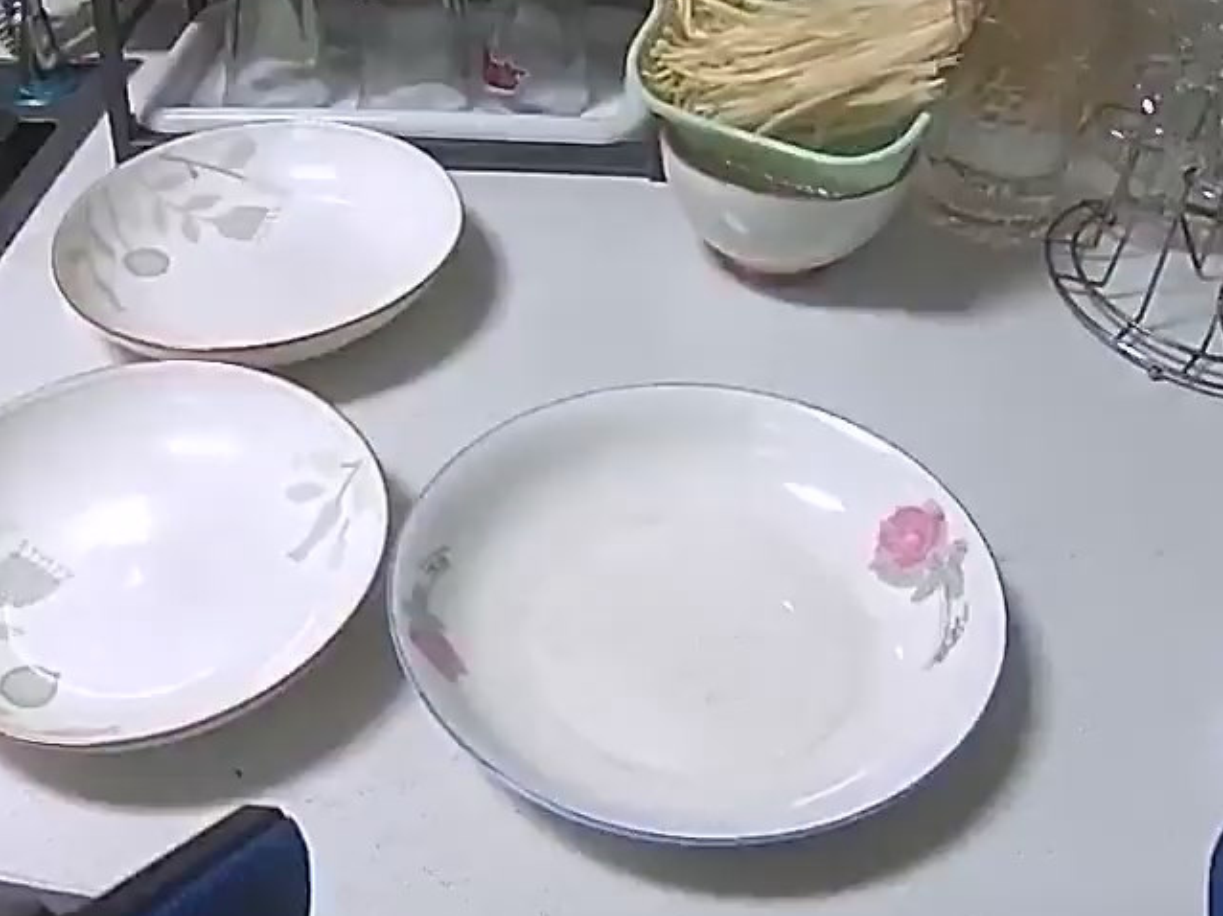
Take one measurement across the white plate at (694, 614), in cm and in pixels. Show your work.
Actual span ~ 20.2 cm
Opposite edges: (390, 615), (1005, 615)
Apparent span = 1005 - 390 = 615 px
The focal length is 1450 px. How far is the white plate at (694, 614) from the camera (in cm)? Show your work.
Distance from the camera = focal length * actual span / apparent span = 1450 * 20.2 / 615 = 47.6 cm
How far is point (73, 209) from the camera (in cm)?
59.1
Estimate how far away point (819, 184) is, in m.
0.591
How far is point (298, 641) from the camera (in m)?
0.457
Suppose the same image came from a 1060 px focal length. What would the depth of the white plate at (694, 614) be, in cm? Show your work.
Distance from the camera = focal length * actual span / apparent span = 1060 * 20.2 / 615 = 34.8 cm
